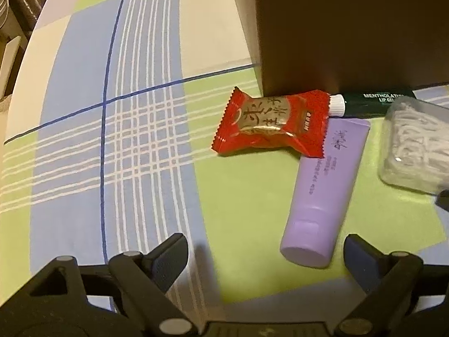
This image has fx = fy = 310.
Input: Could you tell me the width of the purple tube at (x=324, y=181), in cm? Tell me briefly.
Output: Measured across, the purple tube at (x=324, y=181) comes to 3.3 centimeters.
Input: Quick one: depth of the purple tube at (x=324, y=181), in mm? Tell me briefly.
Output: Seen from the camera, the purple tube at (x=324, y=181) lies at a depth of 169 millimeters.
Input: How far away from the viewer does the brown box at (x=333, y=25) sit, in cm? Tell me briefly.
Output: In this image, the depth of the brown box at (x=333, y=25) is roughly 15.0 centimeters.
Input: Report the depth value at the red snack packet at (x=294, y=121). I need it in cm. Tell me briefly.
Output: Looking through the camera, the red snack packet at (x=294, y=121) is about 18.5 centimeters away.
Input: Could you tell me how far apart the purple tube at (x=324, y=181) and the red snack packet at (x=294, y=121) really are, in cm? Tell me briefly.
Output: Straight-line distance, the purple tube at (x=324, y=181) to the red snack packet at (x=294, y=121): 4.2 centimeters.
